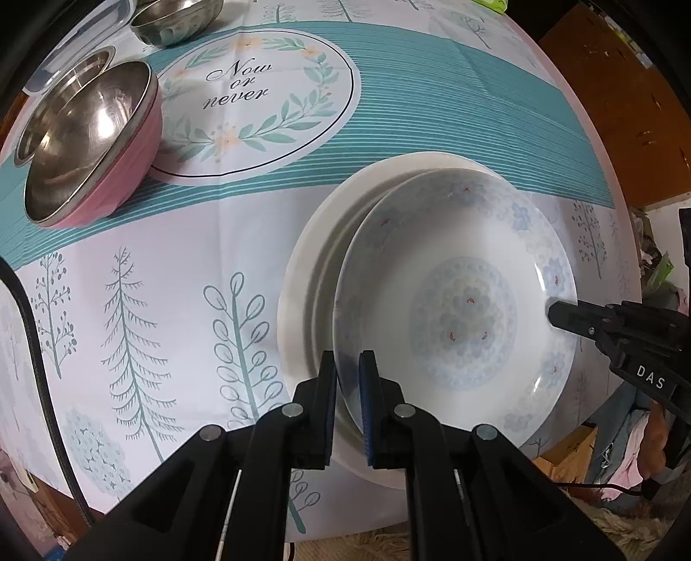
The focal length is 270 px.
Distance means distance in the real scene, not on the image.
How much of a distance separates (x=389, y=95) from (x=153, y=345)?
0.25 meters

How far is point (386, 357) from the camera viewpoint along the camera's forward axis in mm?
144

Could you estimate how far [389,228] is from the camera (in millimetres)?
135

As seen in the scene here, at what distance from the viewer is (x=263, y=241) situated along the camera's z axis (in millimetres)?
150

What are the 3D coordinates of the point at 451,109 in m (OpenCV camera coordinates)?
(0.096, -0.163, 0.182)

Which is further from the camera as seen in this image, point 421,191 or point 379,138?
point 379,138

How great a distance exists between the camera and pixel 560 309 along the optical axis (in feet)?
0.46

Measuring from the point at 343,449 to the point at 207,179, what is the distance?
0.614 ft

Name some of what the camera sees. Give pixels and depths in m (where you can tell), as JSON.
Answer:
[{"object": "steel bowl", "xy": [177, 21]}, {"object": "larger plain white plate", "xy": [320, 241], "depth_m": 0.136}]

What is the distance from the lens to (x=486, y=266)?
16.0 cm

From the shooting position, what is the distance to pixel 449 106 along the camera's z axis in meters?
0.18

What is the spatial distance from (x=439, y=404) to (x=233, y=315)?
13.6cm

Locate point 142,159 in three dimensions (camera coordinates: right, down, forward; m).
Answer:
(-0.117, -0.077, 0.106)

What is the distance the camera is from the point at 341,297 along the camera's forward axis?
0.12 metres

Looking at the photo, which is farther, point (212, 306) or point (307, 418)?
point (212, 306)

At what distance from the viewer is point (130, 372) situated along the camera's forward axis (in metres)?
0.13

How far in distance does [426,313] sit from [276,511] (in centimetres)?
13.1

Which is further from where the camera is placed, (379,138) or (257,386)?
(379,138)
